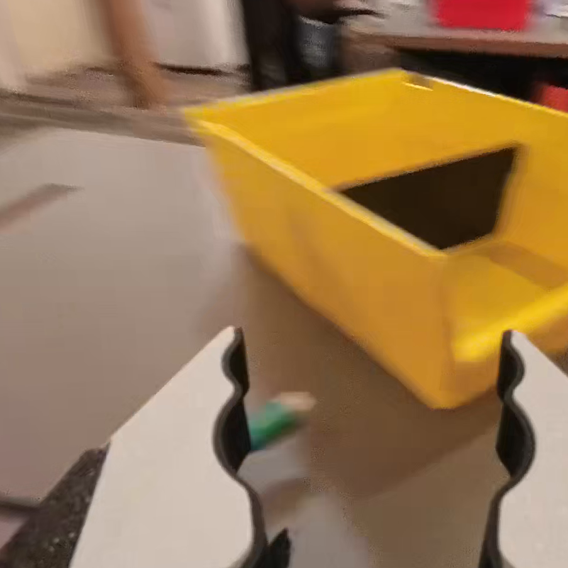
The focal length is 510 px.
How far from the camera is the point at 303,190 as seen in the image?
29.5cm

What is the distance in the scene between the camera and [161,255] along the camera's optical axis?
1.533ft

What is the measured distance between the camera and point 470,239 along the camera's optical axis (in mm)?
417

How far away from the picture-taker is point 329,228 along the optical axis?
28.6 cm

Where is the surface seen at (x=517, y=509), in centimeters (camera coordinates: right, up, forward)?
(3.6, -3.4, 6.8)

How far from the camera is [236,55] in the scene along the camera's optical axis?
4652 mm

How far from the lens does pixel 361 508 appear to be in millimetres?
224

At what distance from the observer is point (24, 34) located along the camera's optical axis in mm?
4563

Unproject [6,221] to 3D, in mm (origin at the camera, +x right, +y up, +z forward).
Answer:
(-251, 48, 553)

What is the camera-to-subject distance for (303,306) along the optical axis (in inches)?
14.85

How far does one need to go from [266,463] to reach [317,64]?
205.4cm

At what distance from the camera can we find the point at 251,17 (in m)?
1.948

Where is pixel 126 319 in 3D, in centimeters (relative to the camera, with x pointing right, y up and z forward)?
(-10.7, -3.0, 38.9)
